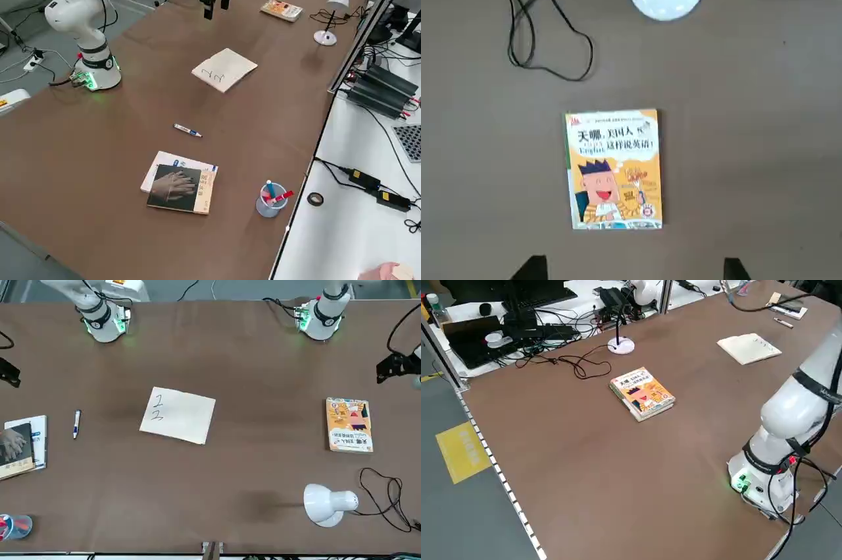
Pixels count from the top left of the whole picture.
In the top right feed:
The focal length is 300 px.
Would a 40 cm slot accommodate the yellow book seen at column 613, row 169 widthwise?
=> yes
